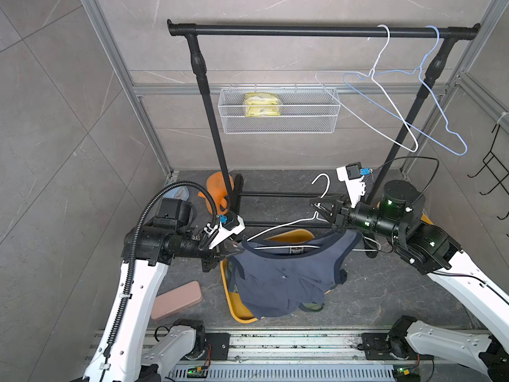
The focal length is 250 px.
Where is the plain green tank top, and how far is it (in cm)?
(313, 306), 76.5 cm
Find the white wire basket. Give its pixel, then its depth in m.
(255, 110), 0.879 m
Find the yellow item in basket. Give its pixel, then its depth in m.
(257, 104), 0.887 m
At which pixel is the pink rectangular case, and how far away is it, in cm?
(165, 303), 84.4 cm
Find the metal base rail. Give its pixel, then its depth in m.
(252, 357), 0.746 m
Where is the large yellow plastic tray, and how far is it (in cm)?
(240, 312), 81.5 cm
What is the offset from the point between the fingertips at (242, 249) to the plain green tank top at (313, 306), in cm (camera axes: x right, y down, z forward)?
20.3, 20.4, 12.4
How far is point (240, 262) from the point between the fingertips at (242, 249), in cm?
4.4
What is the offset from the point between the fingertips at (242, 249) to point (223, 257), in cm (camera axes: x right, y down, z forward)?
-3.0, -0.3, -8.8
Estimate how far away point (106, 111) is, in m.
0.820
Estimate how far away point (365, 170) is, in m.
0.512
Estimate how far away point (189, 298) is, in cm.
83.3
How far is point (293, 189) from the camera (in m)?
1.157
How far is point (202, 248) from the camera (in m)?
0.550
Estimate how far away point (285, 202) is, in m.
1.110
